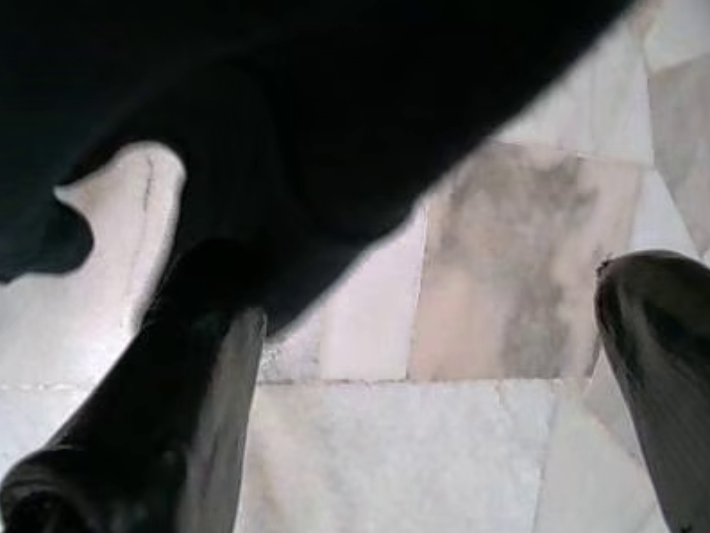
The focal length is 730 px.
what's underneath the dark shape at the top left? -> a pale stone tiled floor is under it.
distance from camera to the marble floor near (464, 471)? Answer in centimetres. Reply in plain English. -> The marble floor near (464, 471) has a depth from the camera of 88.1 centimeters.
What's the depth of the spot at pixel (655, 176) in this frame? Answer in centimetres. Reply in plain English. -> By my estimate, the spot at pixel (655, 176) is 110.1 centimeters from the camera.
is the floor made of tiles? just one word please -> yes
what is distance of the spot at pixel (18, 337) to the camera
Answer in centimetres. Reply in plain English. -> The distance between the lens and the spot at pixel (18, 337) is 64.5 centimeters.
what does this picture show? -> a close-up view of a pale, irregularly tiled stone floor with a big black shape across the top left and a dark, shiny finger-like piece at each lower side.
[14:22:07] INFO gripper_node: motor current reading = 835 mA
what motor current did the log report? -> 835 mA
